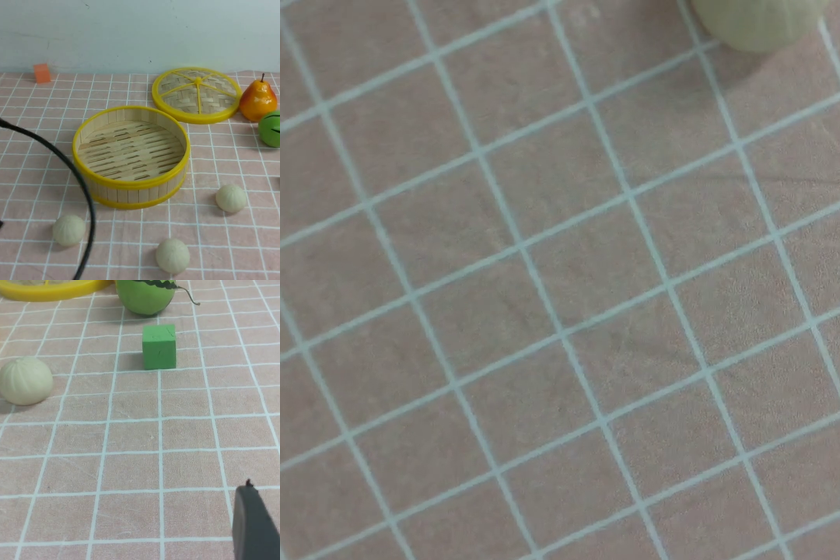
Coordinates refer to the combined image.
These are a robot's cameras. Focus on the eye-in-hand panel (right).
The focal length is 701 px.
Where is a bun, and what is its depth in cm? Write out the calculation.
Pixel: (756, 23)
Edge pixels: (703, 27), (815, 27)
Size in the image = 815 - 703 = 112 px
Physical size ≈ 4.5 cm
Depth = focal length * physical size / size in the image = 701 * 4.5 / 112 = 28.2 cm
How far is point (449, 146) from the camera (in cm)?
28.2
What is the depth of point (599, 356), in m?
0.292
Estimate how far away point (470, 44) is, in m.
0.280
